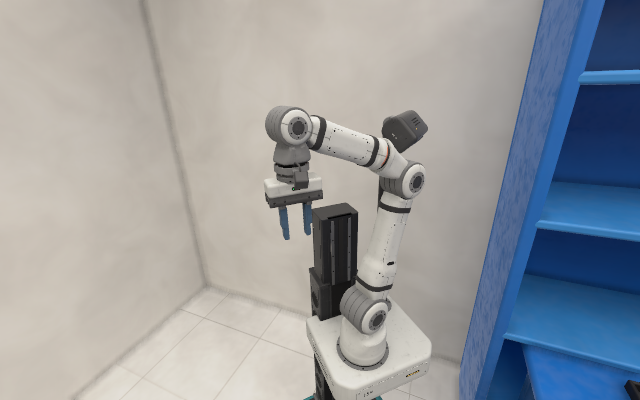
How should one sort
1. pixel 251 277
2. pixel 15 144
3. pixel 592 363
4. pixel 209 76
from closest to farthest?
pixel 592 363, pixel 15 144, pixel 209 76, pixel 251 277

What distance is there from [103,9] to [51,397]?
2.081m

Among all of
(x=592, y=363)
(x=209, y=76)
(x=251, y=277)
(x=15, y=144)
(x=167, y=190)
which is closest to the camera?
(x=592, y=363)

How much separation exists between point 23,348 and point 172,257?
866 millimetres

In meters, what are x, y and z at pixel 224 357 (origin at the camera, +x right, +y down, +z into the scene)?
(-0.615, 1.014, 1.848)

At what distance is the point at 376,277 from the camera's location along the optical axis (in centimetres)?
78.5

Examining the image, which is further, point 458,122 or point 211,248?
point 211,248

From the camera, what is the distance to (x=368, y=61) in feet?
4.370

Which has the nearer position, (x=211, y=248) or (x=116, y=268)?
(x=116, y=268)

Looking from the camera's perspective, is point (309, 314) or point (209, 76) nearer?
point (209, 76)

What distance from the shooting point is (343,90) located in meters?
1.426

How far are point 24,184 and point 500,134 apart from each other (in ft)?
7.042

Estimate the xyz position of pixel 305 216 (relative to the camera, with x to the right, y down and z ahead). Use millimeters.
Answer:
(-31, 35, 609)

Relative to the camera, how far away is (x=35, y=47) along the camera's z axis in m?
1.294

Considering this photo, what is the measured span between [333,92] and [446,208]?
2.673 ft

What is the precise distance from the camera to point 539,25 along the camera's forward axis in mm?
1002

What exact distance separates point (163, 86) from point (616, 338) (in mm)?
2540

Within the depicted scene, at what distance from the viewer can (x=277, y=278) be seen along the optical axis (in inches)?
83.41

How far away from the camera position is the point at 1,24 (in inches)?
46.84

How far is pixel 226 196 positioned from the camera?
6.616 ft

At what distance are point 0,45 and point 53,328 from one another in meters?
1.350

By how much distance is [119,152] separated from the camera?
5.537 feet

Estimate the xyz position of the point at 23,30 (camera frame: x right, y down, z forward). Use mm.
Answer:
(-1294, -740, 1252)
